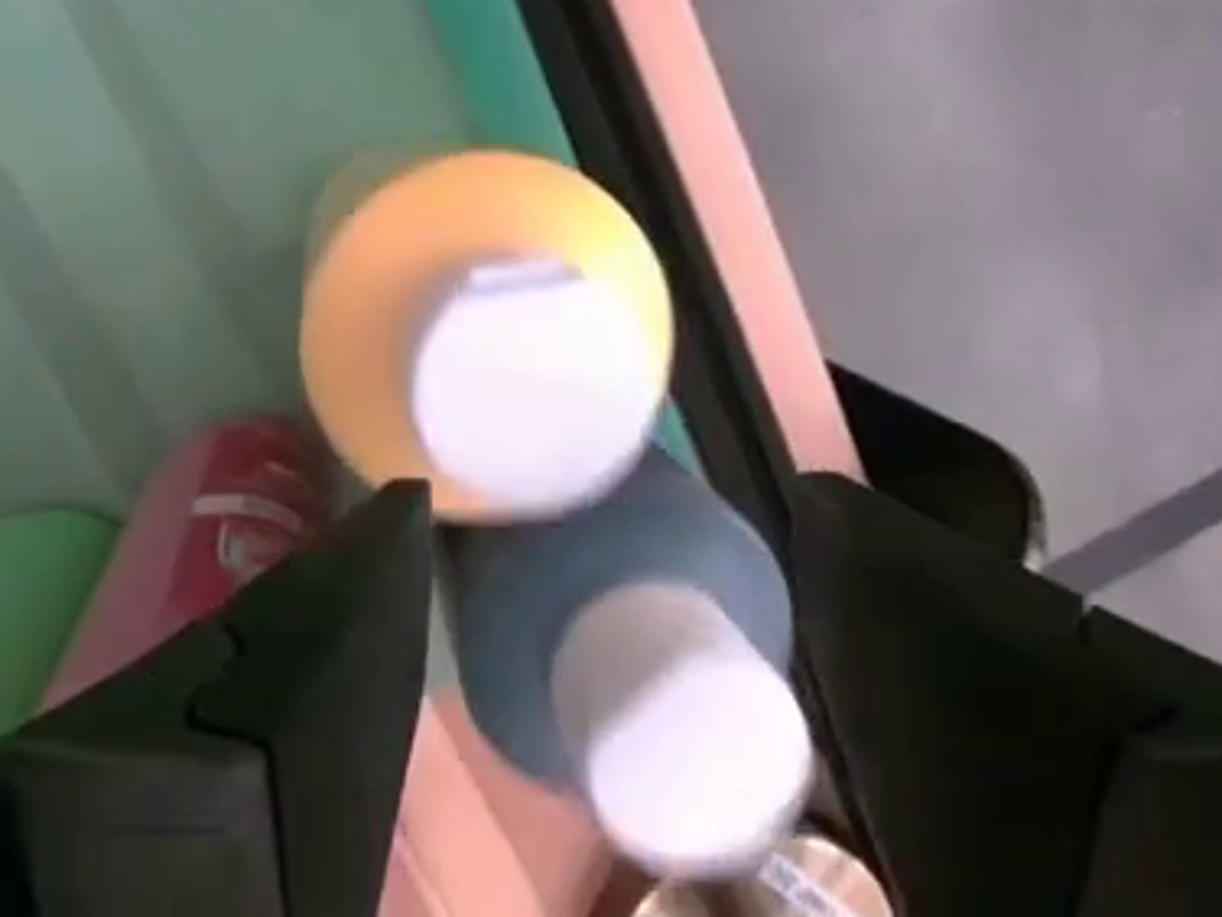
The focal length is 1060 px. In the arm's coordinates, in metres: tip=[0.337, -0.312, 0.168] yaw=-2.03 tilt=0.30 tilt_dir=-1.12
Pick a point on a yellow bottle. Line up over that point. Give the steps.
Yellow bottle: at (485, 333)
Spot straight below the gripper: (582, 458)
Error right in the image ≈ -0.012 m
Error up in the image ≈ 0.016 m
Image right, in the arm's axes = (cos(yaw), sin(yaw)) = (cos(-2.03), sin(-2.03)) = (-0.443, -0.896)
Image up, in the arm's axes = (-sin(yaw), cos(yaw)) = (0.896, -0.443)
Move = error right × image right + error up × image up = -0.012 × (-0.443, -0.896) + 0.016 × (0.896, -0.443) = (0.020, 0.004) m
Goal = tip + move = (0.337, -0.312) + (0.020, 0.004) = (0.357, -0.308) m
Distance to move = √(0.020² + 0.004²) = 0.02040 m
Lined up before moving (within 0.02 m)? 0.02040 ≥ 0.02, so no
